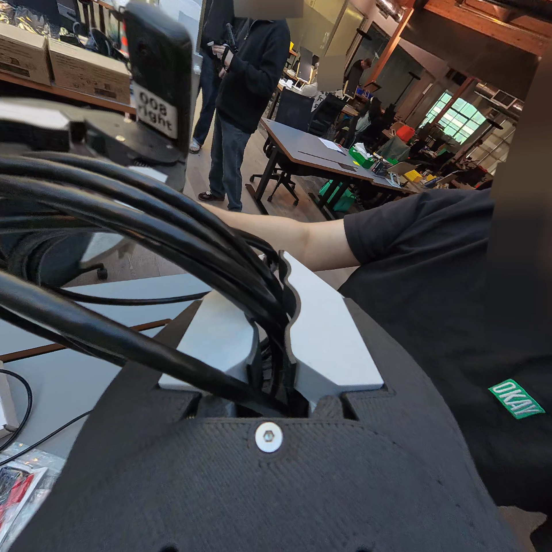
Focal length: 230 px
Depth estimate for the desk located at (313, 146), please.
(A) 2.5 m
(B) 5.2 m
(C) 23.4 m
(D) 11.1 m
(A) 2.5 m
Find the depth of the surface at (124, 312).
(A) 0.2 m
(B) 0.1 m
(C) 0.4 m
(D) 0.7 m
(D) 0.7 m
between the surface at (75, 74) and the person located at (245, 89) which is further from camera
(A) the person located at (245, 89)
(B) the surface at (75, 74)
(A) the person located at (245, 89)
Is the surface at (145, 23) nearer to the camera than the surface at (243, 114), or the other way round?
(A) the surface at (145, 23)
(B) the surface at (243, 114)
(A) the surface at (145, 23)
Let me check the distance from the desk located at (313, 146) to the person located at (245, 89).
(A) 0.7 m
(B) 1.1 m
(B) 1.1 m
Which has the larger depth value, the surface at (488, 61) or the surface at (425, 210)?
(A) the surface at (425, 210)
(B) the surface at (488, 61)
(B) the surface at (488, 61)
